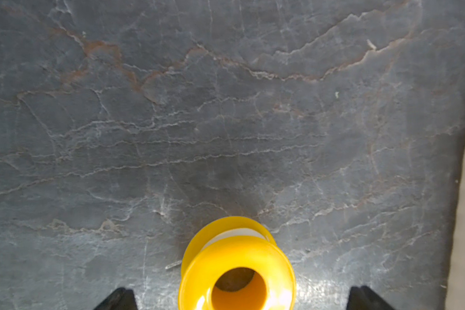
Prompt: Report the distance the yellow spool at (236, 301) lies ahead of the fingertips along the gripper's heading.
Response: Around 0.023 metres.

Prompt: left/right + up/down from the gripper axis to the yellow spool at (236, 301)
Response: 0.003 metres to the left, then 0.036 metres down.

